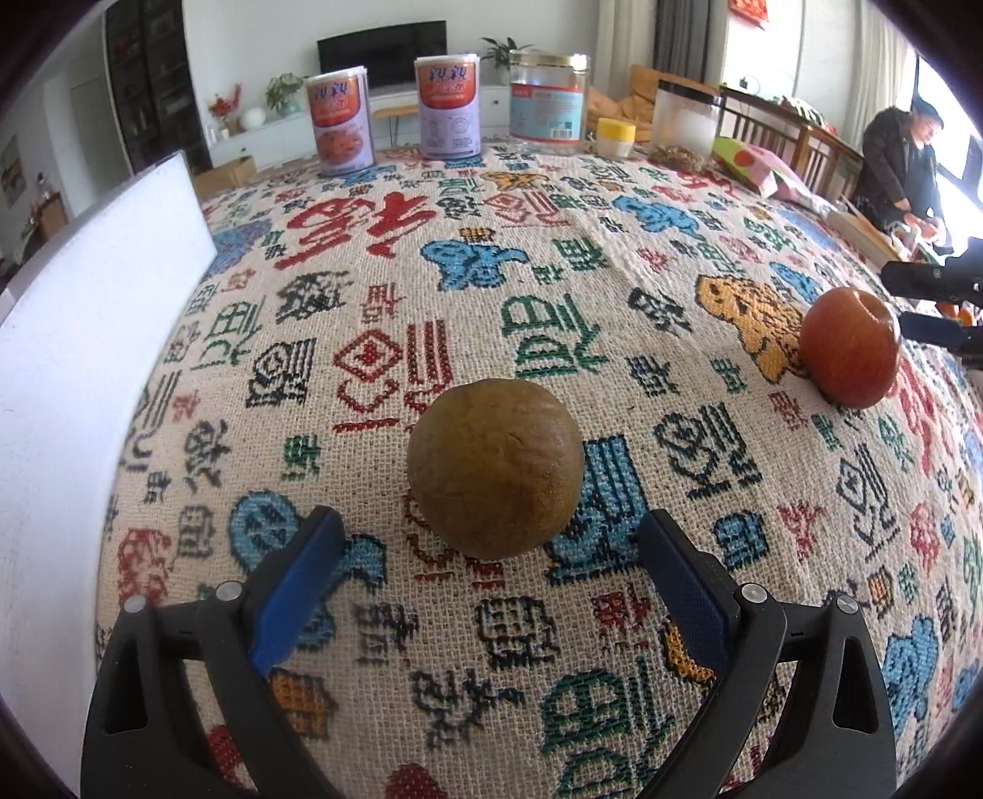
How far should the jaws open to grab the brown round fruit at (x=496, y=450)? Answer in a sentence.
In reality, the brown round fruit at (x=496, y=450) is 1.7 inches wide.
